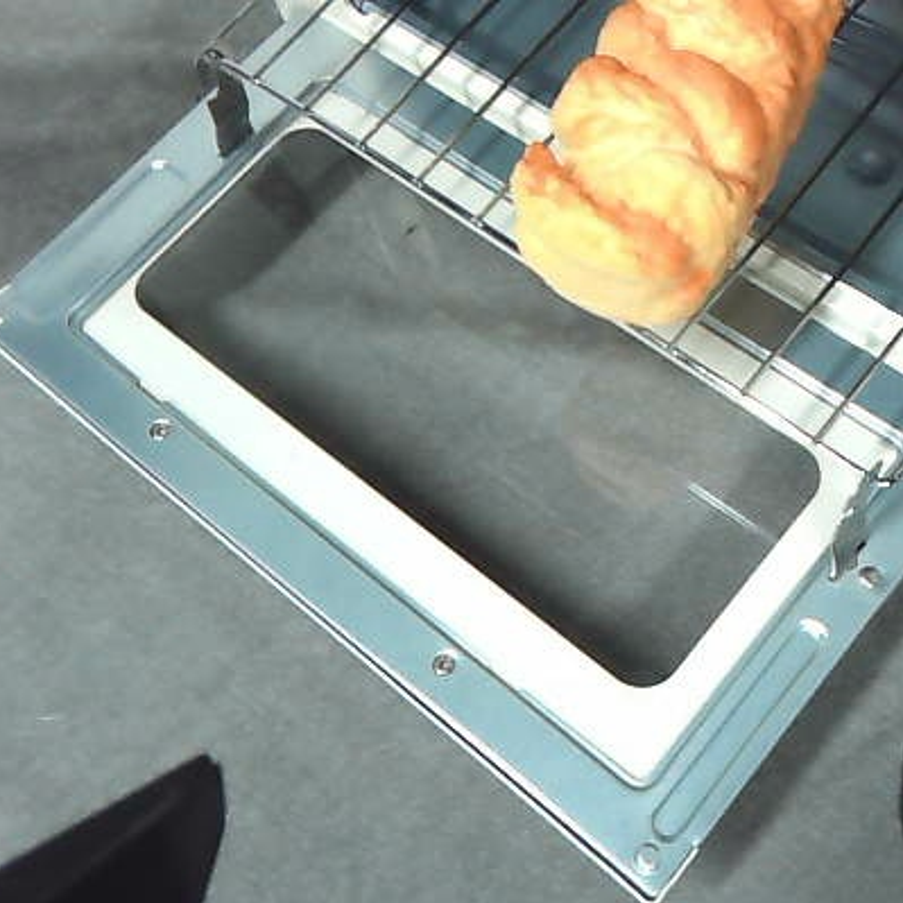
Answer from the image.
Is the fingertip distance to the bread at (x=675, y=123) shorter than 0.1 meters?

no

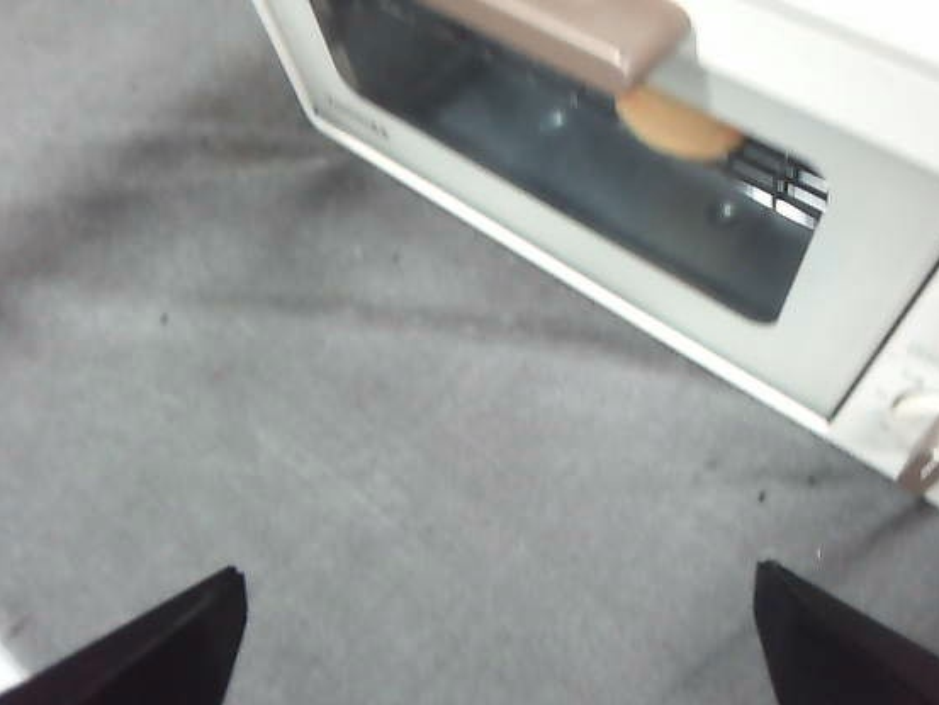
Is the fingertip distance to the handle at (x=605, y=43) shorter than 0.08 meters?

no

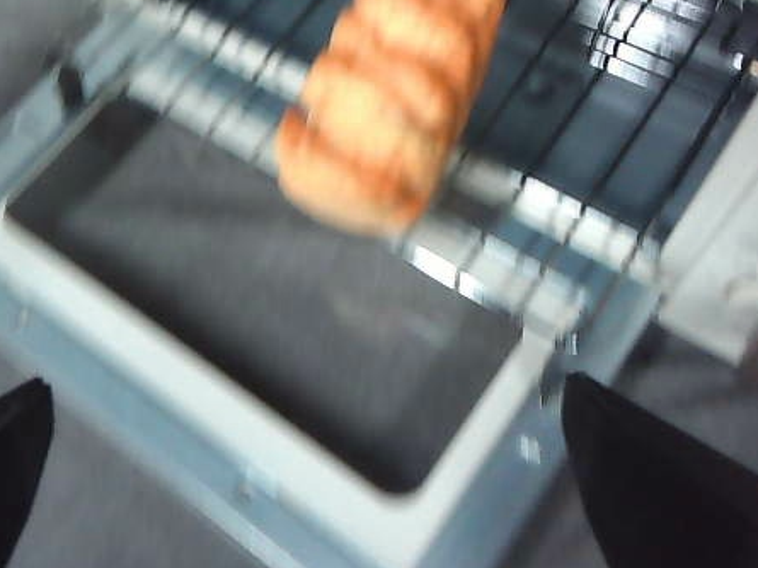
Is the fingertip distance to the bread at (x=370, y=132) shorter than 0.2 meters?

yes

